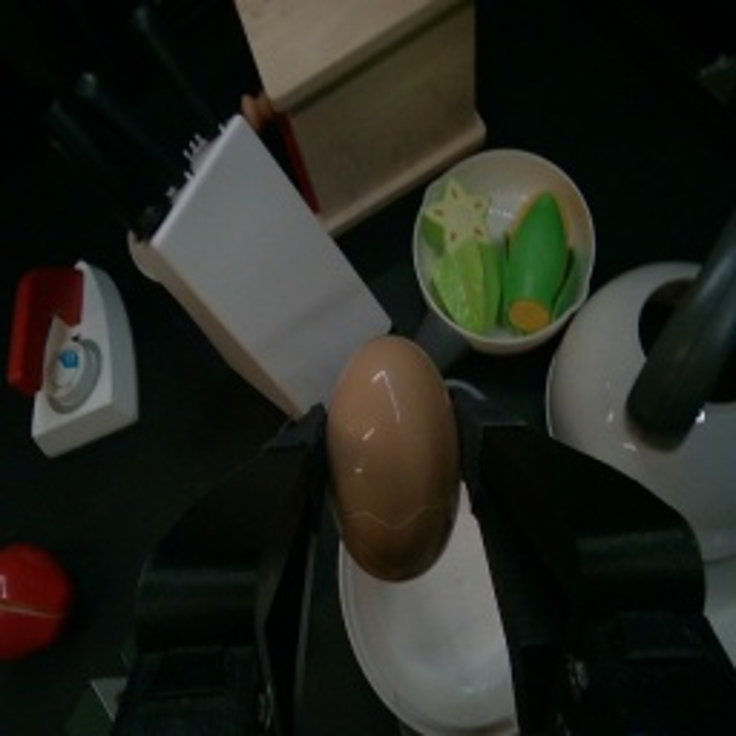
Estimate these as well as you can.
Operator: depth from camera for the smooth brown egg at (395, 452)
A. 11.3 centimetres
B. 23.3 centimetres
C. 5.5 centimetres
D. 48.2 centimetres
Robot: A. 11.3 centimetres
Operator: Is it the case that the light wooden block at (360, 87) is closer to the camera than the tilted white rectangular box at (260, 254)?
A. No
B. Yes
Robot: A. No
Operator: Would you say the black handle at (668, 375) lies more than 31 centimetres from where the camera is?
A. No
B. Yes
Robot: A. No
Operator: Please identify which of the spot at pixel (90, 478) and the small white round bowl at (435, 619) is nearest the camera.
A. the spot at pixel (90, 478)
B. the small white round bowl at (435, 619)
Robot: B. the small white round bowl at (435, 619)
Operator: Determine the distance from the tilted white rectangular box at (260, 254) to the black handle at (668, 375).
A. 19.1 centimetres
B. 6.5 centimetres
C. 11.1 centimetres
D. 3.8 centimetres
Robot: A. 19.1 centimetres
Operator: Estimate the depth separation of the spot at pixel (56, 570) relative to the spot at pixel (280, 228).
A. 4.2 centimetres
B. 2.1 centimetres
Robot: A. 4.2 centimetres
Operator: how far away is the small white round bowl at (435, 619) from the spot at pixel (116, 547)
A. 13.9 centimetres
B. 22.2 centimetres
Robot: B. 22.2 centimetres
